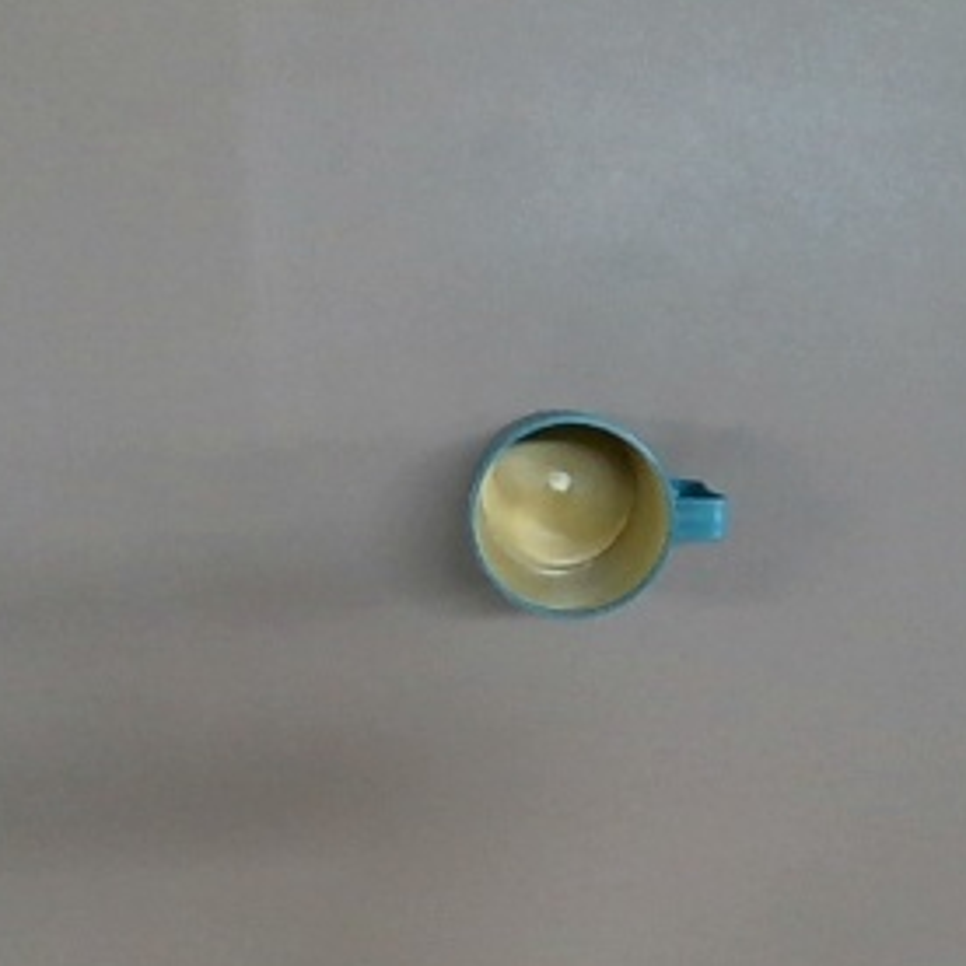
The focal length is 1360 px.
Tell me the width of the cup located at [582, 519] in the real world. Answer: about 9.9 cm
